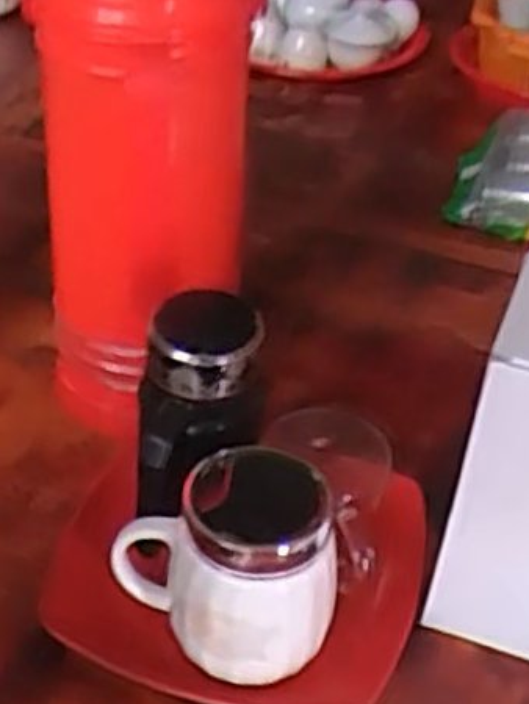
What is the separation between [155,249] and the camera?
0.640 meters

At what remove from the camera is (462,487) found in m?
0.581

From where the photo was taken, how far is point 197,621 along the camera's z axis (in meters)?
0.546

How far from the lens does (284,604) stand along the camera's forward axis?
542 mm

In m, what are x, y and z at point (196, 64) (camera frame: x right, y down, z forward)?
(-0.038, -0.155, 0.595)

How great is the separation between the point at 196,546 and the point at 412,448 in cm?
28.5

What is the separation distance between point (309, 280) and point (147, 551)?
363 mm

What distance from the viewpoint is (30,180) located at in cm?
91.7

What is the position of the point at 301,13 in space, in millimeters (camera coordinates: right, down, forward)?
(40, -397, 1309)

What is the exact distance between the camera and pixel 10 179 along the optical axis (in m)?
0.947

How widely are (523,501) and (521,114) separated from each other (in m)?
0.633

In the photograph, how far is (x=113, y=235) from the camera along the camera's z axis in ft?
2.112

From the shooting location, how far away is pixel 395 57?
4.184 feet

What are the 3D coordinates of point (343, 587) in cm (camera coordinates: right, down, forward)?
(4.5, 13.8, 62.6)

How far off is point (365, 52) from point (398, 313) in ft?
1.625

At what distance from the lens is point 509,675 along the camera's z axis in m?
0.608

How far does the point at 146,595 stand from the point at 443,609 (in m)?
0.172

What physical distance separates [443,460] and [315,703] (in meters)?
0.266
